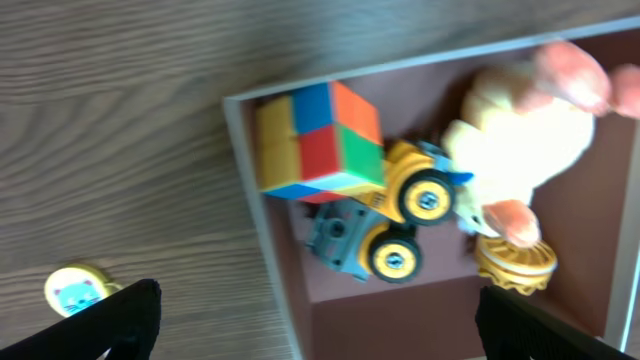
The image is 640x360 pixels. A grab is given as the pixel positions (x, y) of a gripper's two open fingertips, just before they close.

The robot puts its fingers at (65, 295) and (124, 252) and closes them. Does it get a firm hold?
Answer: No

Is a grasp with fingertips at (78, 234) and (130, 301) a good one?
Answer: No

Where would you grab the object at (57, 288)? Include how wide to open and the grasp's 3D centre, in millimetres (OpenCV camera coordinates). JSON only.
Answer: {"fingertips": [[54, 255], [99, 305]], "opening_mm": 55, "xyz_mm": [-201, 83, 266]}

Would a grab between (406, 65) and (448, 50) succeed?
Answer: No

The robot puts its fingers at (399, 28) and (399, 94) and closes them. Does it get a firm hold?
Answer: Yes

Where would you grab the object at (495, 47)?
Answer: [[425, 35], [429, 80]]

